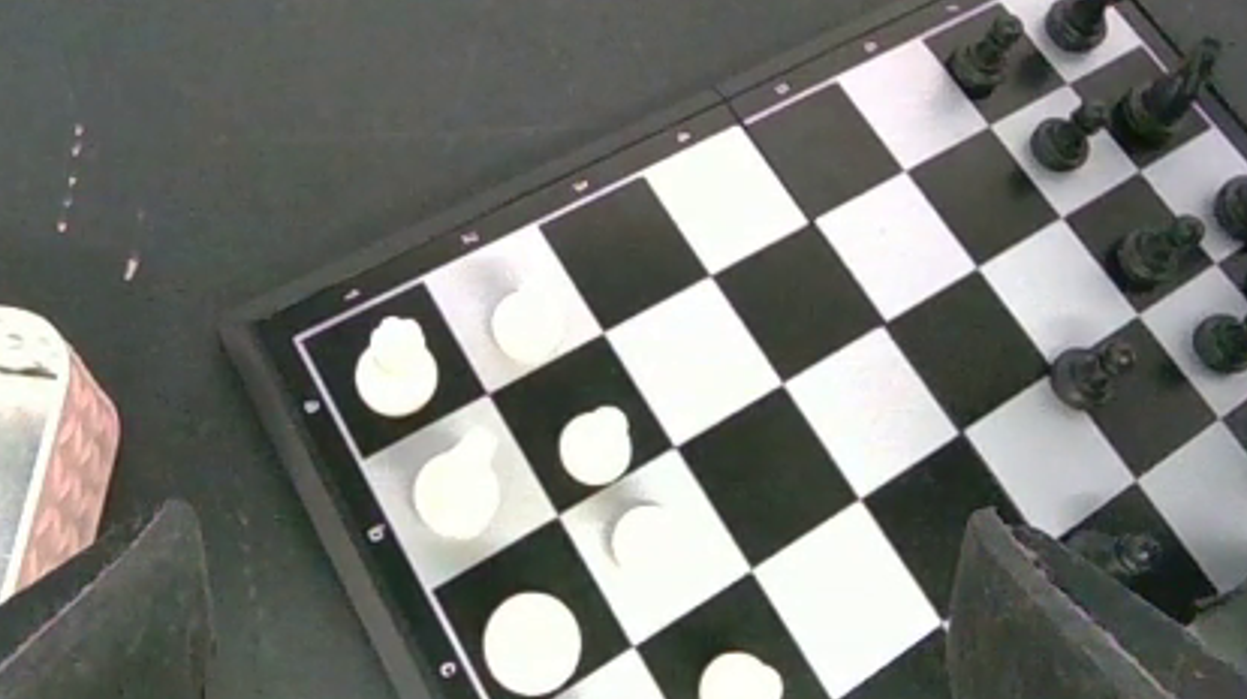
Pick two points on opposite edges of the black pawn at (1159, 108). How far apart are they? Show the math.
True span ~ 2.9 cm
Opposite edges: (1120, 136), (1209, 74)
Span in pixels = sqrt((1209 - 1120)**2 + (136 - 74)**2) = 108 px
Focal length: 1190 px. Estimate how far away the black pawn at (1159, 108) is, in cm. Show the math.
Distance from the camera = focal length * true span / span in pixels = 1190 * 2.9 / 108 = 32.0 cm
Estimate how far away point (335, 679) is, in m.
0.25
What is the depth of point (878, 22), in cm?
33.9
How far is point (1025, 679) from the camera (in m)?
0.08
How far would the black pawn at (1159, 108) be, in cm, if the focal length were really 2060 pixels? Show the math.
Distance from the camera = focal length * true span / span in pixels = 2060 * 2.9 / 108 = 55.3 cm
